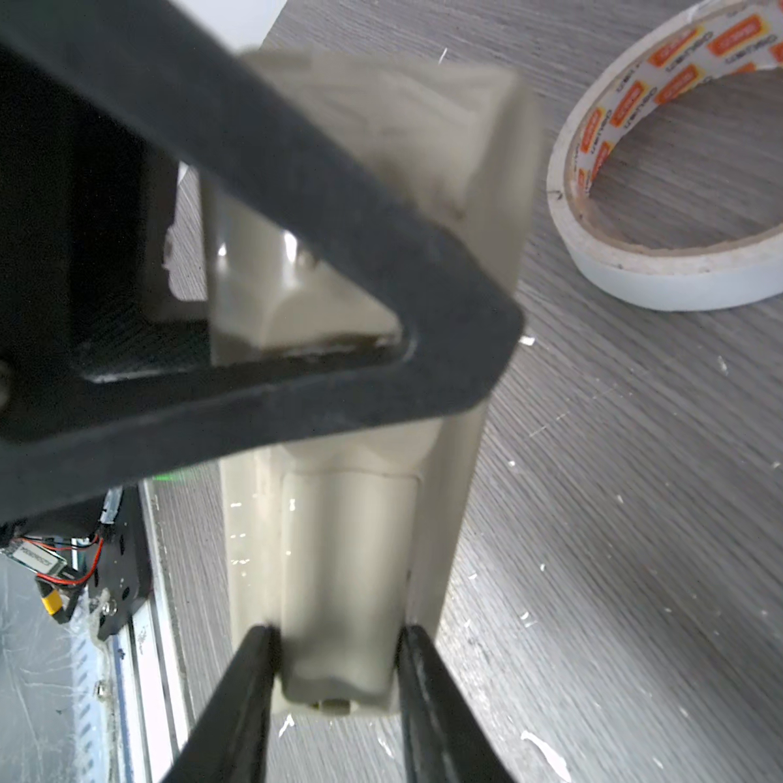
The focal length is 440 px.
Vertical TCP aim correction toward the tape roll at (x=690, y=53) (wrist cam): Up
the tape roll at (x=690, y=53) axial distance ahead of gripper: 12.1 cm
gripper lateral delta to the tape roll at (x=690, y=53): Right: 12.3 cm
